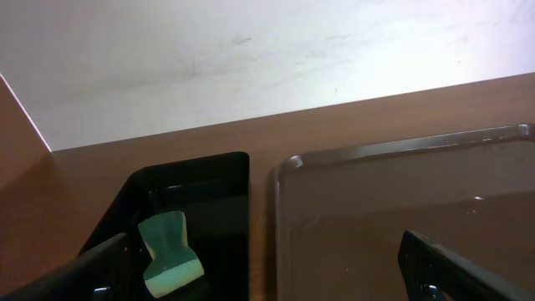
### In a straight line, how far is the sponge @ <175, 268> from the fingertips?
21.1 centimetres

